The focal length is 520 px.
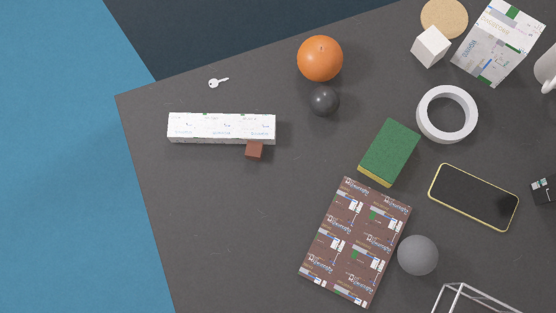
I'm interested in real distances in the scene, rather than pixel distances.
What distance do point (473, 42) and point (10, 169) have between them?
5.288 feet

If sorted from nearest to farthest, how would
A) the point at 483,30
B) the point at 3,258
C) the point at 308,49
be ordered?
the point at 483,30 → the point at 308,49 → the point at 3,258

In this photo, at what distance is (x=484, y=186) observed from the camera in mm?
916

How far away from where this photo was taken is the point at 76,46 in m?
1.956

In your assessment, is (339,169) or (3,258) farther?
(3,258)

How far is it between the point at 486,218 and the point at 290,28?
3.444 ft

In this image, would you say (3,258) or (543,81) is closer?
(543,81)

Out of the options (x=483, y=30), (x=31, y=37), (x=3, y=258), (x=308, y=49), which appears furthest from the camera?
(x=31, y=37)

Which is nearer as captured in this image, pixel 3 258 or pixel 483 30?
pixel 483 30

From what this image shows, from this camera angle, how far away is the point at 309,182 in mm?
936

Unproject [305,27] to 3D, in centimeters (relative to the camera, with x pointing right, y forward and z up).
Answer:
(9.4, 177.3, 43.9)

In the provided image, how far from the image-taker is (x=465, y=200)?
912 mm

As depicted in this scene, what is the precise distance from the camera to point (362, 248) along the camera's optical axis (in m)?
0.893

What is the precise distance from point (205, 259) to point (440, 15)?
0.636 m

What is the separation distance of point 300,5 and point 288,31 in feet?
0.472

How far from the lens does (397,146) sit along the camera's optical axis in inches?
35.68

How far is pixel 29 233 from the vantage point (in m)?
1.786

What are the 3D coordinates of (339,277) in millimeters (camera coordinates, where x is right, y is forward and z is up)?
(104, 883, -204)

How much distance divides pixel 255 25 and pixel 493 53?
0.914m

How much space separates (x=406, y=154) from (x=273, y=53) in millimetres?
315

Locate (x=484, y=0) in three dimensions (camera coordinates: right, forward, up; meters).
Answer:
(0.401, 1.015, 0.303)

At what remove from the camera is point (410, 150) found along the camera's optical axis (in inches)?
35.58

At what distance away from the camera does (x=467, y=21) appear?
1.000 meters
